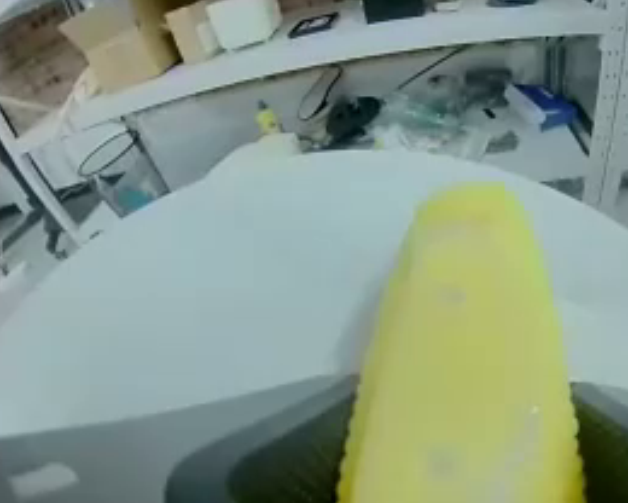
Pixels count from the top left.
depth of the spot at (568, 30)
22.0 in.
How far does the camera sit from the spot at (322, 20)?
33.8 in.
Which one is less deep in the scene, the spot at (249, 100) or the spot at (617, 66)?
The spot at (617, 66).
